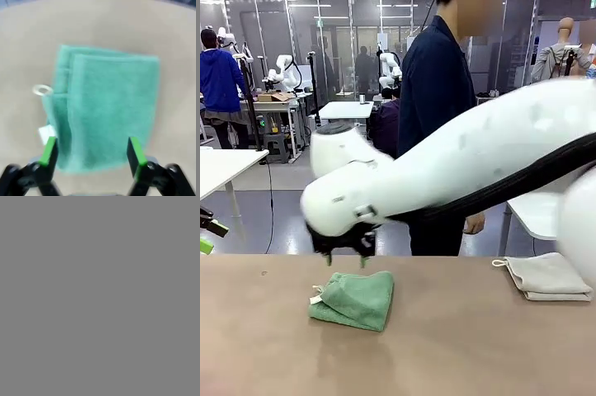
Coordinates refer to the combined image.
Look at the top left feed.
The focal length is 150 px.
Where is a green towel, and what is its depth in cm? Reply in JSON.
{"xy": [105, 109], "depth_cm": 25.1}
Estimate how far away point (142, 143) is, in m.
0.259
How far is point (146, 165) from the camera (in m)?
0.093
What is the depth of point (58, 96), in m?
0.256
